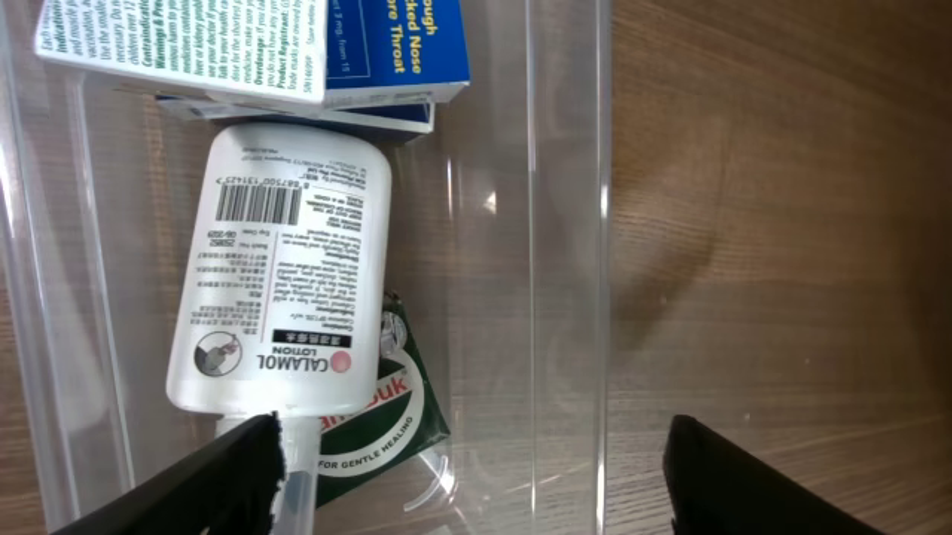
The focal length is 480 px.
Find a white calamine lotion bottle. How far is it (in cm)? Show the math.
Position in the image: (283, 268)
Edge pixels: (180, 309), (378, 345)
Apparent size = √((378 − 180)² + (345 − 309)²) = 201 px
Real size ≈ 6.0 cm
Depth = focal length × real size ÷ apparent size = 480 × 6.0 ÷ 201 = 14.3 cm
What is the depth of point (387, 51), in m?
0.134
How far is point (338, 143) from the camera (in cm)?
16.5
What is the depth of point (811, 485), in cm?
36.1
